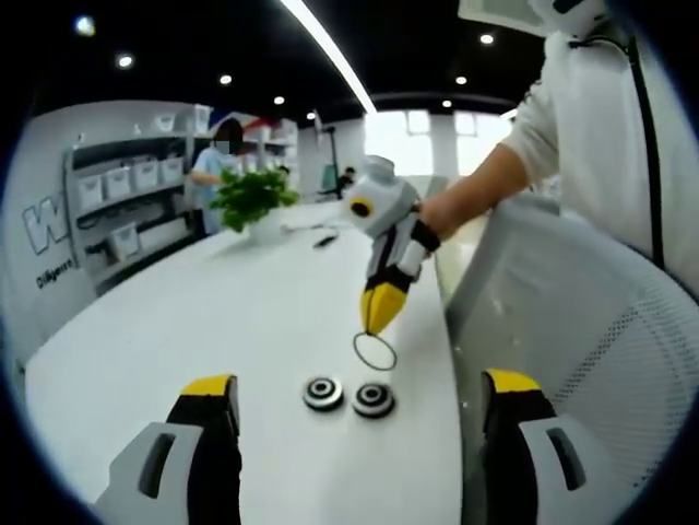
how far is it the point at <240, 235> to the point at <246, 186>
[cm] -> 38.1 centimetres
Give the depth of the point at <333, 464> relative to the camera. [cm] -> 14.9 centimetres
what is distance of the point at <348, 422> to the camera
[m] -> 0.193 metres
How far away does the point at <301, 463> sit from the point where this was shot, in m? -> 0.149 metres
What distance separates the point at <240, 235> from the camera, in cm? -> 106.3 centimetres
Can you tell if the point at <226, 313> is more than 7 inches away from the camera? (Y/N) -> Y
